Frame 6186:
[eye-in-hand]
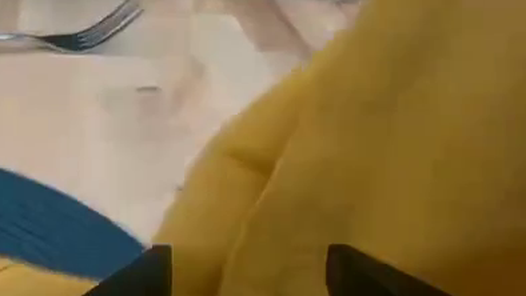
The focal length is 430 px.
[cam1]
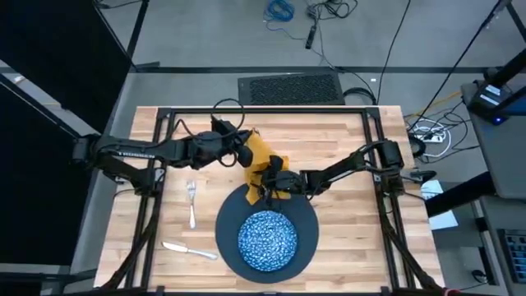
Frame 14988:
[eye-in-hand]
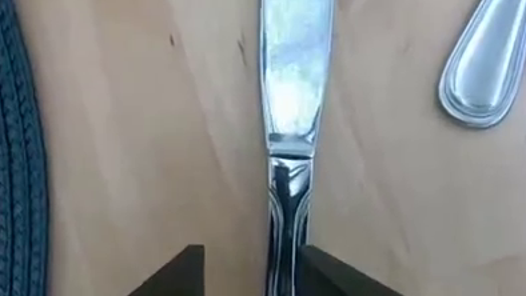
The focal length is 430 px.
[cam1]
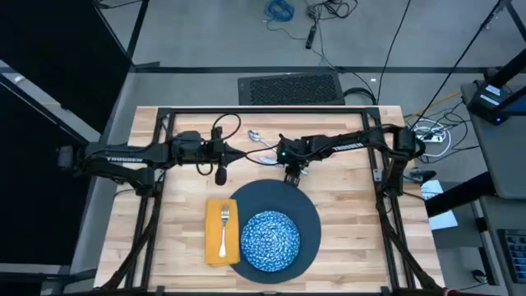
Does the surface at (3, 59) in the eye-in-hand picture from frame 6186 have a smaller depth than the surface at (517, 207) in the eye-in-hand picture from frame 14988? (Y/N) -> N
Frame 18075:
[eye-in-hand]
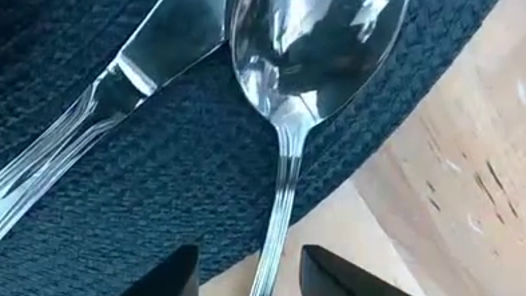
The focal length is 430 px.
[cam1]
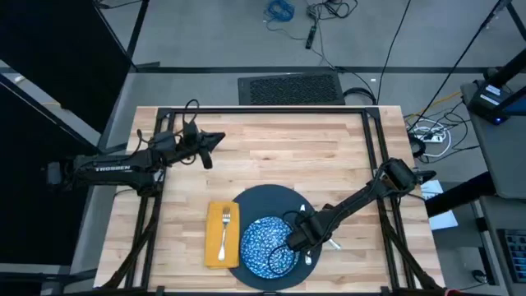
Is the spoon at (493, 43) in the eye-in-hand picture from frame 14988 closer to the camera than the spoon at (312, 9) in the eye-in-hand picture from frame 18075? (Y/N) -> N
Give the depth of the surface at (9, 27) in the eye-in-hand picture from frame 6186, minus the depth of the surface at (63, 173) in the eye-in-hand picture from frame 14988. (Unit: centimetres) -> 19.3 cm
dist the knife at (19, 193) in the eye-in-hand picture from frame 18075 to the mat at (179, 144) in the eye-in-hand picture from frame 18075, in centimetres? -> ~4.3 cm
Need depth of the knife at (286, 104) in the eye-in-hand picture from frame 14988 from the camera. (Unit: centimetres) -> ~11.8 cm
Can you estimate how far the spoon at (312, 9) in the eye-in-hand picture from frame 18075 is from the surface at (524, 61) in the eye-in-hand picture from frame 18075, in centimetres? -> ~6.7 cm
